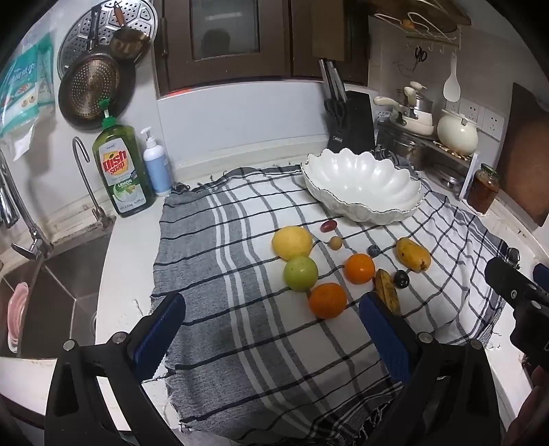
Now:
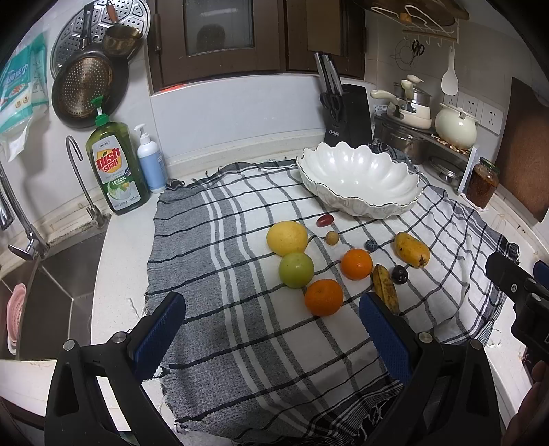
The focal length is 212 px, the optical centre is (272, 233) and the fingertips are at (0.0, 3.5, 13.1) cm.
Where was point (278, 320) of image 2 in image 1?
[283, 323]
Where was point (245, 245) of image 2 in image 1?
[250, 249]
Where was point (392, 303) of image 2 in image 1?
[394, 306]
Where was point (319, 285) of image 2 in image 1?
[323, 288]
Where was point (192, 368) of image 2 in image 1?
[197, 368]
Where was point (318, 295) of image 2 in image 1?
[322, 298]
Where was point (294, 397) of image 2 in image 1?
[297, 397]
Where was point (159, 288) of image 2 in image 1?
[165, 290]
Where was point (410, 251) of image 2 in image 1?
[411, 256]
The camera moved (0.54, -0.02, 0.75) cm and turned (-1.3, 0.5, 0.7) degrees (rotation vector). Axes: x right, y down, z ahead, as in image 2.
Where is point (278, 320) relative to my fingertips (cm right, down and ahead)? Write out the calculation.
Match in image 1: (283, 323)
Lens distortion: small
Without the rotation = (283, 323) rotated by (1.3, -0.5, -0.7) degrees = (282, 317)
Shift in x = 282 - 278 = 4 px, too small to triangulate
Depth ≈ 25.0 cm
Right of the camera ≈ 0.8 cm
Down from the camera ≈ 11.1 cm
Offset = (right, down, depth) - fingertips = (0.8, 11.1, 25.0) - (0.0, 3.5, 13.1) = (0.8, 7.6, 11.9) cm
If I closed now, would that point be between the fingertips? no
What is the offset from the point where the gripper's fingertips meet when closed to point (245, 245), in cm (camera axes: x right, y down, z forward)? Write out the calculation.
Match in image 1: (250, 249)
Lens distortion: small
Without the rotation = (250, 249) rotated by (1.3, -0.5, -0.7) degrees = (248, 244)
Shift in x = 248 - 245 = 3 px, too small to triangulate
Depth ≈ 34.8 cm
Right of the camera = (x - centre x) * depth / focal length = (245 - 272) * 34.8 / 212 = -4.4 cm
Down from the camera = (y - centre y) * depth / focal length = (245 - 233) * 34.8 / 212 = 2.0 cm
Offset = (right, down, depth) - fingertips = (-4.4, 2.0, 34.8) - (0.0, 3.5, 13.1) = (-4.4, -1.5, 21.7) cm
If I closed now, would that point be between the fingertips? no
